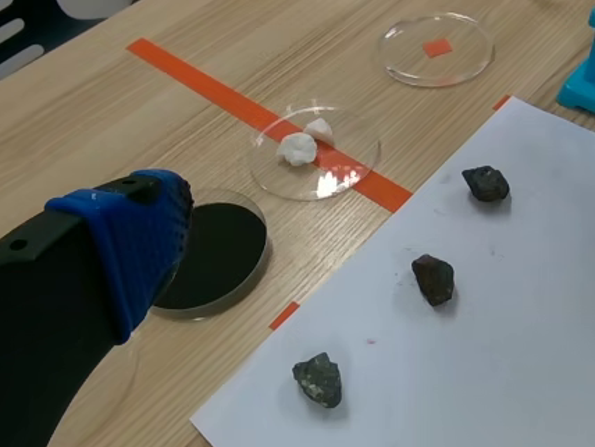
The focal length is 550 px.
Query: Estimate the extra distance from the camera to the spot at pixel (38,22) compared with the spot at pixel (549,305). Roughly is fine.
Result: That's about 79 cm.
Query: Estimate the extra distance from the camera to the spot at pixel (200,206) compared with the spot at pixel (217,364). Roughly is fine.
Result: That's about 7 cm.
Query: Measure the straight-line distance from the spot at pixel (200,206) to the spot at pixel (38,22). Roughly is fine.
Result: That's roughly 91 cm.
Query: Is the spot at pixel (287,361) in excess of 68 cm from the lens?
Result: no
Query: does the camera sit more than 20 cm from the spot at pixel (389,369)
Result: yes
